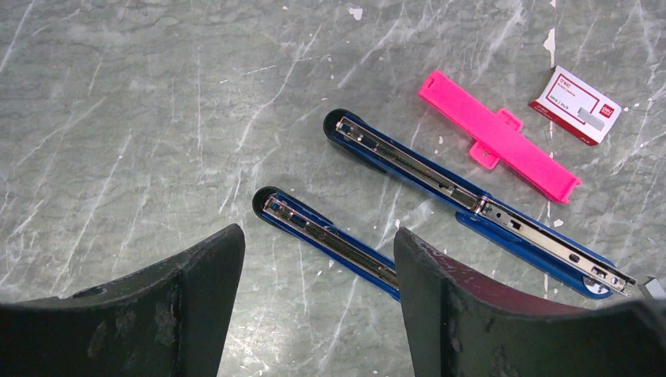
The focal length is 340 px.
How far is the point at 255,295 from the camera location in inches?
11.48

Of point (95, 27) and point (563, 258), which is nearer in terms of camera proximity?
point (563, 258)

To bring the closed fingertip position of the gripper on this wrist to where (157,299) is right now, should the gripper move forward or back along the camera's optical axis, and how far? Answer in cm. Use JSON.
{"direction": "back", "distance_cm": 7.4}

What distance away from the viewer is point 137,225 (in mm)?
291

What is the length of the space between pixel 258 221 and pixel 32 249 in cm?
19.6

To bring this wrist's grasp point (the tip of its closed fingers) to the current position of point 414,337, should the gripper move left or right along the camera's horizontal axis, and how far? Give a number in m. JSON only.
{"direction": "right", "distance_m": 0.034}

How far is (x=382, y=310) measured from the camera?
294 mm

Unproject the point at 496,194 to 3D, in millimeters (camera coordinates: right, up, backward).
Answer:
(146, -3, -299)

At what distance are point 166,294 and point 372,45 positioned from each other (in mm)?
279

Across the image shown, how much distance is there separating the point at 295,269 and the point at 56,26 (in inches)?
11.74

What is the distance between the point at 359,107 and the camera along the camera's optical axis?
0.298 m

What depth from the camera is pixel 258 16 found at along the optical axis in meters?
0.298

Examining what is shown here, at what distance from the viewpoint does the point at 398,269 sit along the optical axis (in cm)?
13.8

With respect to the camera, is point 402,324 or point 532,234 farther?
point 402,324

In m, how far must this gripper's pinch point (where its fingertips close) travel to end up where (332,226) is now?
0.134

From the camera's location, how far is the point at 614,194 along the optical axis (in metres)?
0.302

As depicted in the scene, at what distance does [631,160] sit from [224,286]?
14.33 inches

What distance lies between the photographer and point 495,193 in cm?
29.9

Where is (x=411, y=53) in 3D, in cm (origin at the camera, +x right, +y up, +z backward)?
(7.0, 12.2, -30.0)

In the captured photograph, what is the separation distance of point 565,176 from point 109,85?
0.402 meters

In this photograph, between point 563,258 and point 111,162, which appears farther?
point 111,162

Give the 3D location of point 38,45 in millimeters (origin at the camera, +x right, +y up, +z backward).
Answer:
(-257, 126, -293)

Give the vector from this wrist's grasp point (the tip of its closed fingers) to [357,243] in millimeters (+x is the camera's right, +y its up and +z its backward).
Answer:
(27, -27, -132)

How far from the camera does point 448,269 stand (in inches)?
3.74

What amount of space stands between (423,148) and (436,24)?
112mm
